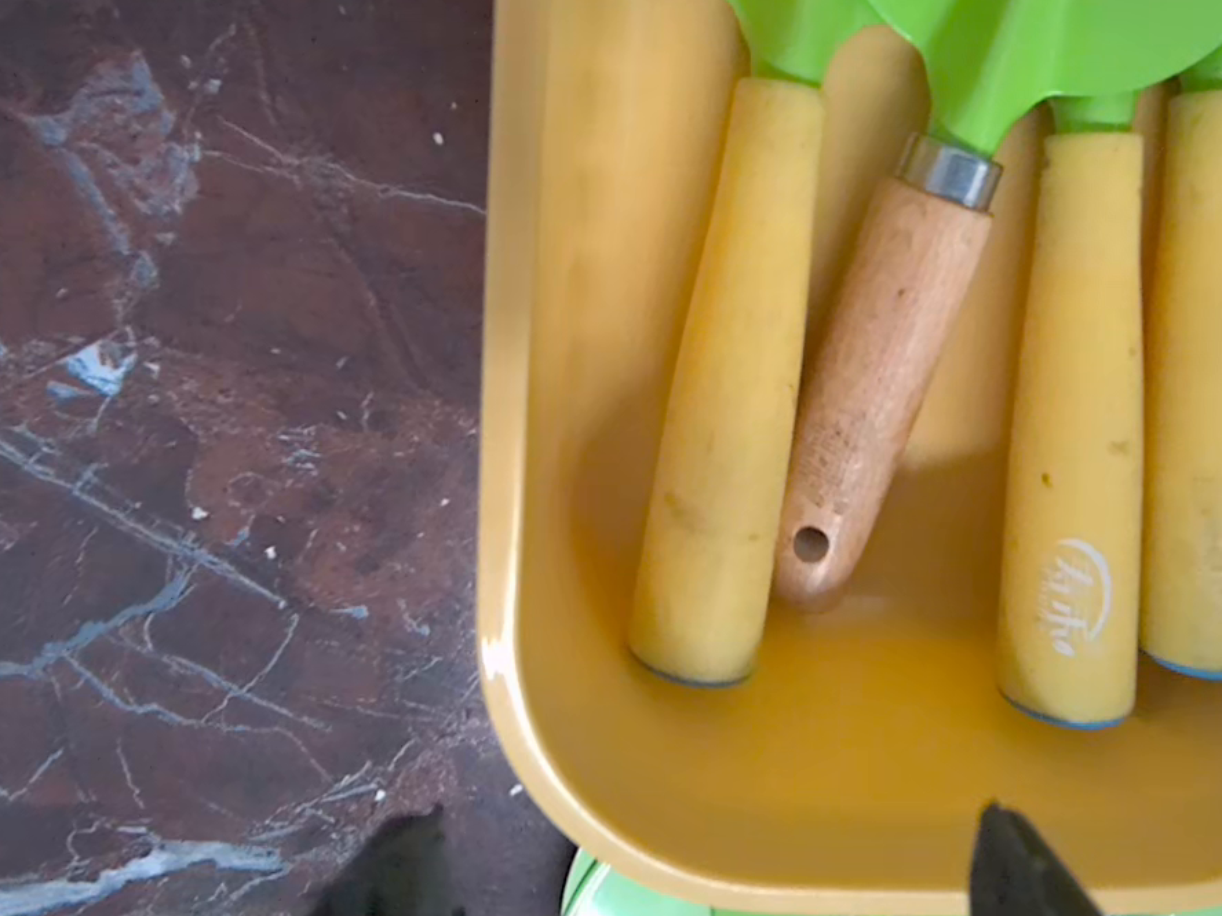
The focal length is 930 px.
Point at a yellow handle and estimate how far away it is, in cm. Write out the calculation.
Pixel: (1071, 493)
Opposite edges: (1011, 426), (1140, 430)
Apparent size = √((1140 - 1011)² + (430 - 426)²) = 129 px
Real size ≈ 2.2 cm
Distance = focal length × real size / apparent size = 930 × 2.2 / 129 = 15.9 cm
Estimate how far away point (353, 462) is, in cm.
18.9
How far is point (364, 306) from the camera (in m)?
0.180
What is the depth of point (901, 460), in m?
0.198
